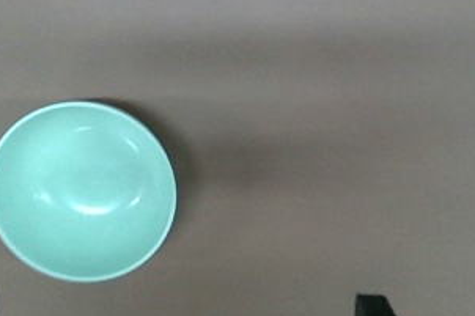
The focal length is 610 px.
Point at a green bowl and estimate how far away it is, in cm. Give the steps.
Pixel: (81, 192)
Edge pixels: (81, 102), (81, 282)
Apparent size = 282 - 102 = 180 px
Physical size: about 13.2 cm
Depth = focal length * physical size / apparent size = 610 * 13.2 / 180 = 44.7 cm
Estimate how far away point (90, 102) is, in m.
0.429
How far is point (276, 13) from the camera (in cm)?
45.4
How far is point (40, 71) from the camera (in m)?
0.468
